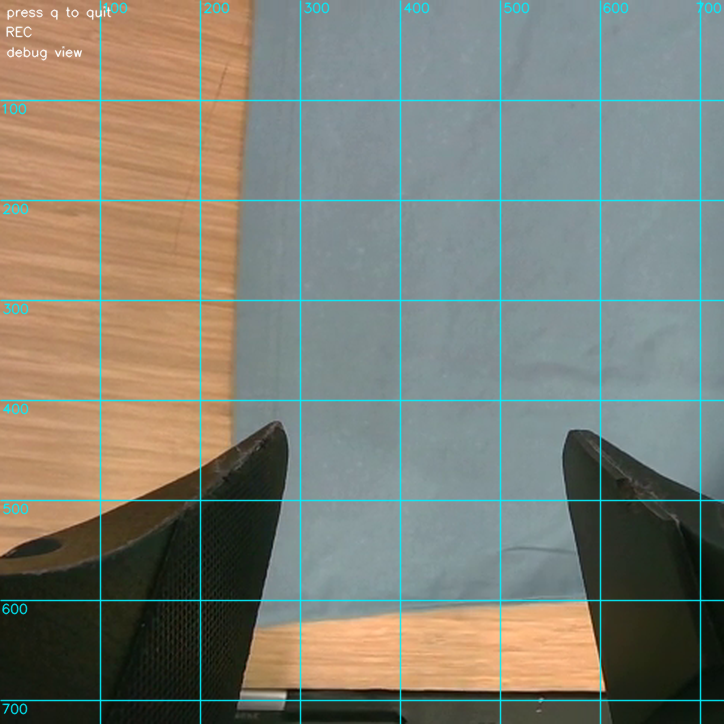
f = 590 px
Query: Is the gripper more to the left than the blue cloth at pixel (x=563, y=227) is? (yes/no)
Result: Yes
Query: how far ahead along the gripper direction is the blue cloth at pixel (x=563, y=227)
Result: 0.208 m
